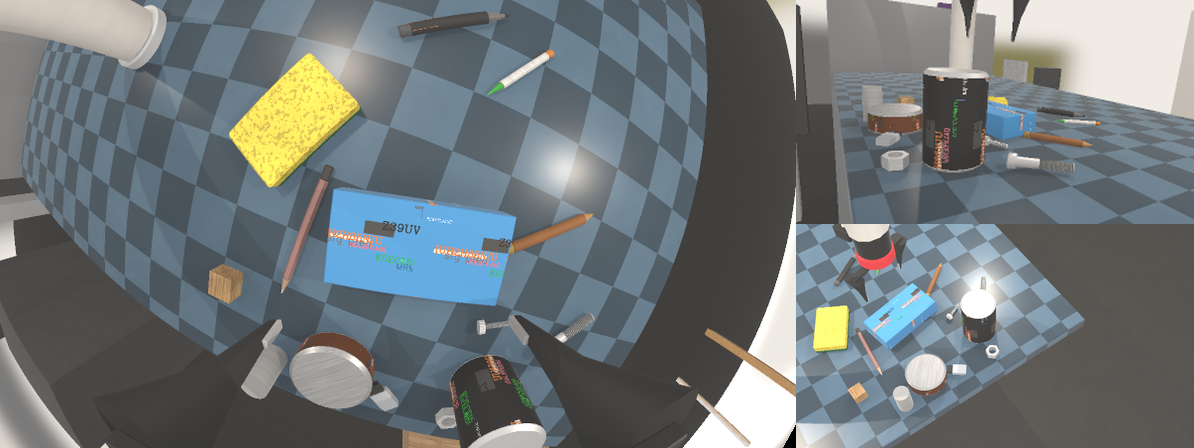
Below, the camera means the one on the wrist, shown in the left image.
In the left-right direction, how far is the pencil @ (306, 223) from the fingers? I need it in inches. Around 3.1 in left.
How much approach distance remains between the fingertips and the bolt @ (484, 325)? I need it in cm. Estimated 13.6 cm.
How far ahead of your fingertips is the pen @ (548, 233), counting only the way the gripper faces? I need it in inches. About 5.4 in along the axis.
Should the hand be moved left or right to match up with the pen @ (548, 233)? Right, that's it.
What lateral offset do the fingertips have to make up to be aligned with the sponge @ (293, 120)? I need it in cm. It comes to 8.5 cm left.
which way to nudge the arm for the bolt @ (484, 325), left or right Looks like right.
